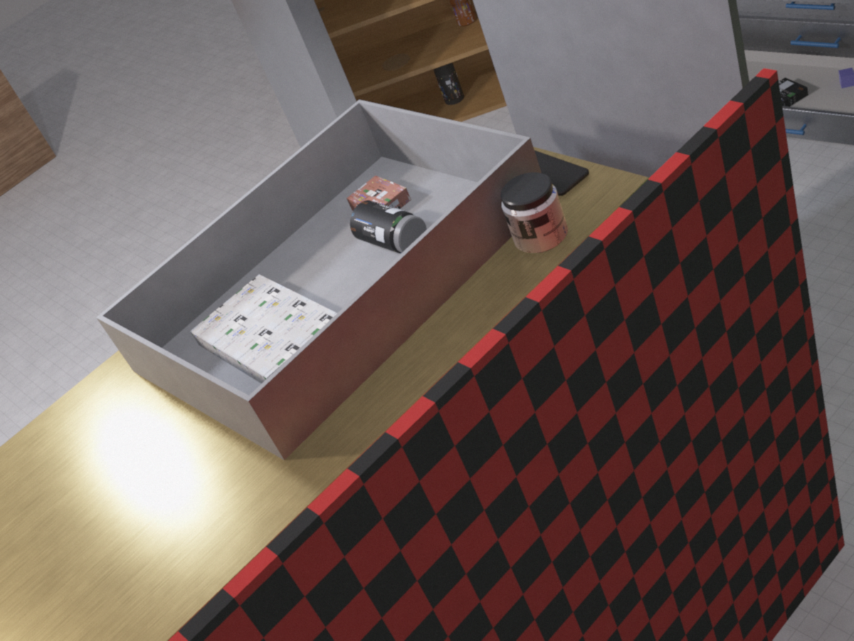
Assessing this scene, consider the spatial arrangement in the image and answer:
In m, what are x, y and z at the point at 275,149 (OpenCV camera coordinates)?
(-0.524, -0.590, 3.888)

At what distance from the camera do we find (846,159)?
2.872 m

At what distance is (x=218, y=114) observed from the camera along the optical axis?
13.884ft

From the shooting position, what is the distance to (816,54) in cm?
287.8

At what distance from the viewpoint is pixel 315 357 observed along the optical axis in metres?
1.532

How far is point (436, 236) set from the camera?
1.632 m

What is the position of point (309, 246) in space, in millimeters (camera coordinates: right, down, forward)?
(-198, -126, 1909)

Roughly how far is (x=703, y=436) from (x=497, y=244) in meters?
0.421

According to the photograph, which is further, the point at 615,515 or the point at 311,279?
the point at 311,279

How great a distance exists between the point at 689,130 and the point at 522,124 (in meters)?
0.446

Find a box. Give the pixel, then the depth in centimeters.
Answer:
(380,194), 190.6 centimeters

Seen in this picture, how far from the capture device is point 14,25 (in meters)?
5.737

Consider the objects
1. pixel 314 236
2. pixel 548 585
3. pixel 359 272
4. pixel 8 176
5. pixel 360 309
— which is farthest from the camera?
pixel 8 176

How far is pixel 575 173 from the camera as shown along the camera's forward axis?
1806 mm

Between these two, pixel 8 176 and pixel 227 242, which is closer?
pixel 227 242

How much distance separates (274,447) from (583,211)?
599 mm

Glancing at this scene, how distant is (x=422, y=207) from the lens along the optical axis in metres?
1.885

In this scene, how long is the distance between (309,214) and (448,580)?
2.808 ft
